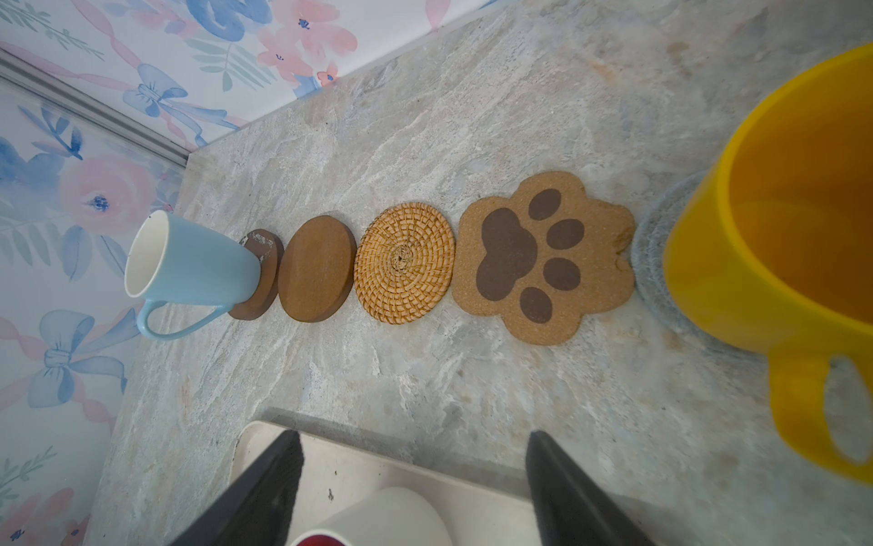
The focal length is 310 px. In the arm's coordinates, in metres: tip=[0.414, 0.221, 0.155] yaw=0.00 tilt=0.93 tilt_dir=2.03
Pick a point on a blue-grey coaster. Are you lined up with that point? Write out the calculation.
Blue-grey coaster: at (659, 220)
Spot straight below the gripper: (512, 414)
Error right in the image ≈ 0.101 m
Error up in the image ≈ 0.106 m
Image right, in the arm's axes = (cos(yaw), sin(yaw)) = (cos(0.00), sin(0.00)) = (1.000, 0.000)
Image up, in the arm's axes = (-sin(yaw), cos(yaw)) = (0.000, 1.000)
Move = error right × image right + error up × image up = 0.101 × (1.000, 0.000) + 0.106 × (0.000, 1.000) = (0.101, 0.106) m
Goal = tip + move = (0.414, 0.221) + (0.101, 0.106) = (0.515, 0.327) m
Distance to move = √(0.101² + 0.106²) = 0.146 m
Lined up (within 0.02 m)? 0.146 ≥ 0.02, so no
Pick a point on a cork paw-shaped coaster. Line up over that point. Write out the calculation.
Cork paw-shaped coaster: at (541, 268)
Spot straight below the gripper: (512, 414)
Error right in the image ≈ 0.031 m
Error up in the image ≈ 0.090 m
Image right, in the arm's axes = (cos(yaw), sin(yaw)) = (cos(0.00), sin(0.00)) = (1.000, 0.000)
Image up, in the arm's axes = (-sin(yaw), cos(yaw)) = (0.000, 1.000)
Move = error right × image right + error up × image up = 0.031 × (1.000, 0.000) + 0.090 × (0.000, 1.000) = (0.031, 0.090) m
Goal = tip + move = (0.414, 0.221) + (0.031, 0.090) = (0.445, 0.311) m
Distance to move = √(0.031² + 0.090²) = 0.095 m
Lined up before the move (within 0.02 m)? 0.095 ≥ 0.02, so no
